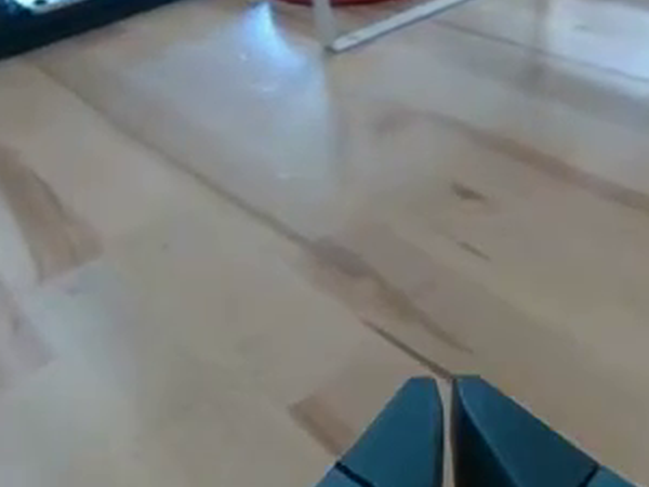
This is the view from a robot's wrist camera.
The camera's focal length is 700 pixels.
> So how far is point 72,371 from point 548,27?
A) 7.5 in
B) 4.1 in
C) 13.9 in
C
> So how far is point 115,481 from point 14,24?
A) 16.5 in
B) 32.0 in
A
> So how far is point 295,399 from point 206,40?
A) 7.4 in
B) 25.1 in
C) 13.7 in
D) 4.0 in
C
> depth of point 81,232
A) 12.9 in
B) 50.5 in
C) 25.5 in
A
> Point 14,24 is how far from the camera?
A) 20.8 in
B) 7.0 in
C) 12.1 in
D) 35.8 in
A
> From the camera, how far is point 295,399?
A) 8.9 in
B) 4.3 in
A
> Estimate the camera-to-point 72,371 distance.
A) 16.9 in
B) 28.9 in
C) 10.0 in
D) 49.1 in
C
